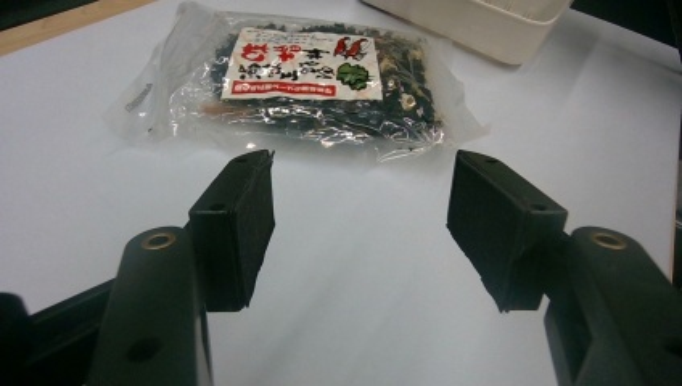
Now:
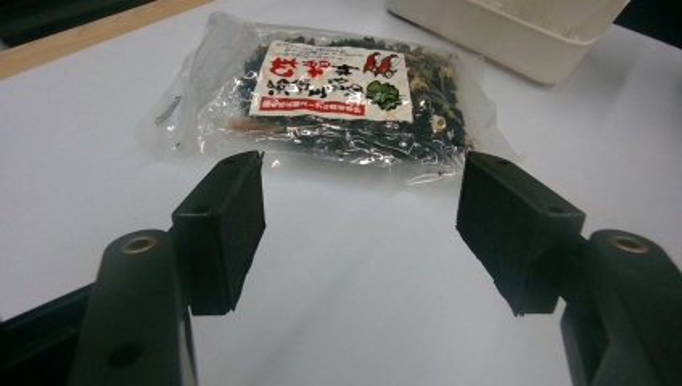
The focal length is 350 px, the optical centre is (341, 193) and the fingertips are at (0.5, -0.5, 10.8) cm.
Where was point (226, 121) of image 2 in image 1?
[198, 105]
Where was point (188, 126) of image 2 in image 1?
[160, 111]
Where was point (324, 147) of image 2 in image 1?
[296, 126]
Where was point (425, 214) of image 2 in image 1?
[400, 191]
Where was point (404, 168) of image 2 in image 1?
[376, 145]
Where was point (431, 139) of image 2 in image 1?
[401, 116]
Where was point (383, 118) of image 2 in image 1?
[354, 97]
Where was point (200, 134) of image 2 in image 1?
[172, 118]
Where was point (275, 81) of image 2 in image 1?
[247, 65]
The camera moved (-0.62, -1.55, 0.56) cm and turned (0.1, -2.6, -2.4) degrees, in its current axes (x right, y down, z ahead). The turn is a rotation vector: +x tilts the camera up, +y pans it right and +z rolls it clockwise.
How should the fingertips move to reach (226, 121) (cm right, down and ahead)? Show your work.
Match in image 1: (198, 105)
Lens distortion: small
Without the rotation = (198, 105) rotated by (-0.1, 2.6, 2.4) degrees = (220, 102)
Shift in y = 102 − 121 = -19 px
Pixels from centre = 102 − 193 = -91 px
Depth = (focal length × move down − pixels from centre × move ahead) ÷ shift = (350 × (-1.55) − (-91) × 0.56) ÷ (-19) = (-542.5 − (-50.96)) ÷ (-19) = -491.54 ÷ (-19) = 25.9 cm
Right of the camera = (x − centre x) × depth ÷ focal length = (226 − 341) × 25.9 ÷ 350 = -8.5 cm
Down from the camera = (y − centre y) × depth ÷ focal length = (121 − 193) × 25.9 ÷ 350 = -5.3 cm
Offset = (right, down, depth) − fingertips = (-8.5, -5.3, 25.9) − (0.5, -0.5, 10.8) = (-9.0, -4.8, 15.1) cm
Would the fingertips close on that exact spot? no
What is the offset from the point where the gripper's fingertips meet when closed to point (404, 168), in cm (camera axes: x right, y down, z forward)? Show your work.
Match in image 1: (376, 145)
Lens distortion: small
Without the rotation = (376, 145) rotated by (-0.1, 2.6, 2.4) degrees = (394, 147)
Shift in y = 147 − 168 = -21 px
Pixels from centre = 147 − 193 = -46 px
Depth = (focal length × move down − pixels from centre × move ahead) ÷ shift = (350 × (-1.55) − (-46) × 0.56) ÷ (-21) = (-542.5 − (-25.76)) ÷ (-21) = -516.74 ÷ (-21) = 24.6 cm
Right of the camera = (x − centre x) × depth ÷ focal length = (404 − 341) × 24.6 ÷ 350 = 4.4 cm
Down from the camera = (y − centre y) × depth ÷ focal length = (168 − 193) × 24.6 ÷ 350 = -1.8 cm
Offset = (right, down, depth) − fingertips = (4.4, -1.8, 24.6) − (0.5, -0.5, 10.8) = (3.9, -1.3, 13.8) cm
Would the fingertips close on that exact spot? no
